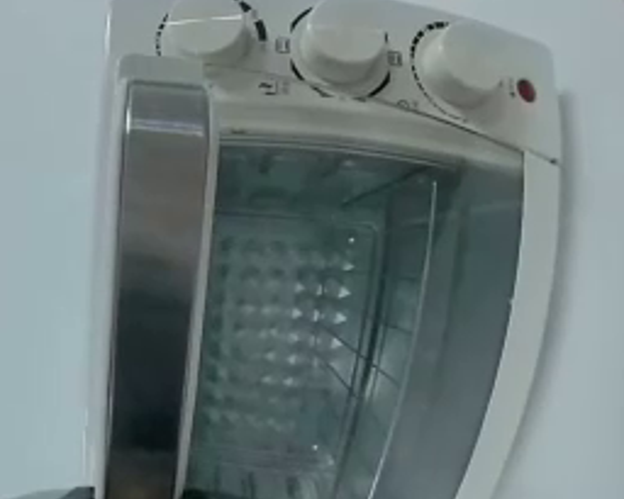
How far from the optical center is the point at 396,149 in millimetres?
204

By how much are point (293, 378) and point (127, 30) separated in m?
0.38

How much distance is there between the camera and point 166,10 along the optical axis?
169 millimetres

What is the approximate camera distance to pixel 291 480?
0.40 metres

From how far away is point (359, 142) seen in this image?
0.20m

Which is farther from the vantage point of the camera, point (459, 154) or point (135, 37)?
point (459, 154)

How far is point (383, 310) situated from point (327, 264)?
0.08 m

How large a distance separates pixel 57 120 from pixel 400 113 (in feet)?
2.80

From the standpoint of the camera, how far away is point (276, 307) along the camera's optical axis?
1.371ft

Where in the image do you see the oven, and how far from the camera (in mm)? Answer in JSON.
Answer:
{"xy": [303, 315], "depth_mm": 421}

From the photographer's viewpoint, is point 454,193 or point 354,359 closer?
point 454,193

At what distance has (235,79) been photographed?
17.6 cm

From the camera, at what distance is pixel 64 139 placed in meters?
0.71

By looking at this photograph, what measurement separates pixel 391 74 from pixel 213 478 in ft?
1.44

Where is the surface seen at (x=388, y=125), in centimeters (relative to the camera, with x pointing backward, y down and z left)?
(-19.4, -6.0, -3.9)

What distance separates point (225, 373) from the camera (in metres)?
0.41

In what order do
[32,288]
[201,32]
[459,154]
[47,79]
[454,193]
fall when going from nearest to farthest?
1. [201,32]
2. [459,154]
3. [454,193]
4. [32,288]
5. [47,79]

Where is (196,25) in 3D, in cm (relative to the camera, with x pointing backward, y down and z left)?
(-16.4, -10.9, 4.6)
